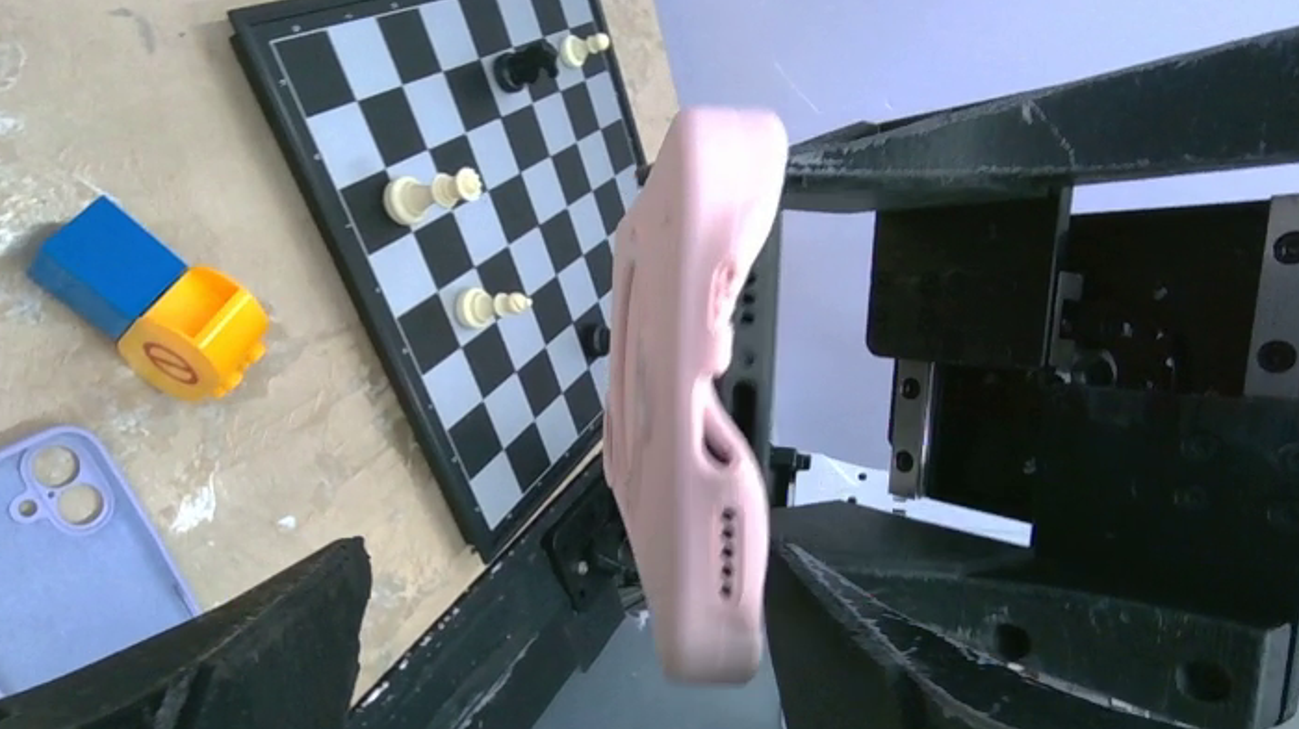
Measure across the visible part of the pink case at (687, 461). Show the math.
Actual size ~ 6.8 cm
Edges: (676, 679), (705, 108)
Size in pixels = sqrt((705 - 676)**2 + (679 - 108)**2) = 572 px
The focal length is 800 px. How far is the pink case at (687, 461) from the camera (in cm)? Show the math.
Distance = focal length * actual size / size in pixels = 800 * 6.8 / 572 = 9.5 cm
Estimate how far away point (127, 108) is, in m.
0.33
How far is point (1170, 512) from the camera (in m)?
0.16
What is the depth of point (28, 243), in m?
0.30
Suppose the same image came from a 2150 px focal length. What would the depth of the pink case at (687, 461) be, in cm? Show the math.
Distance = focal length * actual size / size in pixels = 2150 * 6.8 / 572 = 25.6 cm
